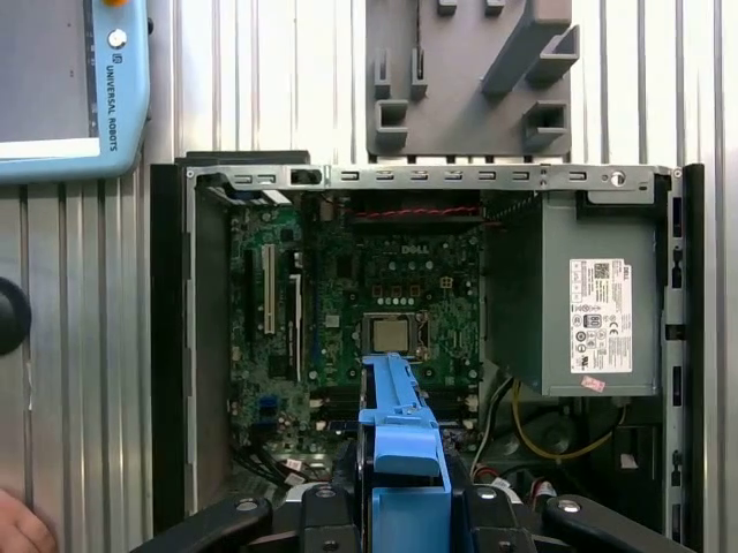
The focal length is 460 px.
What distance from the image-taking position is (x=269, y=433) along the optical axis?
44.2 cm

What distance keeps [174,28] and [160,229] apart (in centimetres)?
29.1

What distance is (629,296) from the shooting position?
1.007 ft

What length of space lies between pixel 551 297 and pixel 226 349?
28.8 cm

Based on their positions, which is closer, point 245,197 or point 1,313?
point 245,197

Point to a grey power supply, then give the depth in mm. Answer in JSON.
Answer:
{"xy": [577, 298], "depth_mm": 307}

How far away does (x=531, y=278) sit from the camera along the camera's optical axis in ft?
1.084

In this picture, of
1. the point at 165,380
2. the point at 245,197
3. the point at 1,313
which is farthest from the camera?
the point at 1,313

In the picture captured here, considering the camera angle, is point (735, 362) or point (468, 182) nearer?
point (468, 182)

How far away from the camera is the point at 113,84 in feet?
1.371

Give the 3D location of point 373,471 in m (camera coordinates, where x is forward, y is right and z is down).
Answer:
(0.127, 0.001, 0.053)

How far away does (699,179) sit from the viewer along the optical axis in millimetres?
292

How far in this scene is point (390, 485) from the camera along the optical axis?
12.3 cm

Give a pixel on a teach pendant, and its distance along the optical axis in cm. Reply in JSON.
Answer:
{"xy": [69, 92], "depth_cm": 42.8}

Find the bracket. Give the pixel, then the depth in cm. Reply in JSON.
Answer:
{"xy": [398, 444], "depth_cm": 12.4}

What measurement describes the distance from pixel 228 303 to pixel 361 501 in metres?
0.347

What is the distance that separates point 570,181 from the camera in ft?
0.966

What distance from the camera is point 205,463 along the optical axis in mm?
332

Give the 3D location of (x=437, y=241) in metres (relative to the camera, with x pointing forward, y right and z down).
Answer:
(0.447, 0.067, -0.040)

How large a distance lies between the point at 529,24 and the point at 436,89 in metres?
0.138

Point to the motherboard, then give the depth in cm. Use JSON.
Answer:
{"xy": [381, 298], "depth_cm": 44.0}
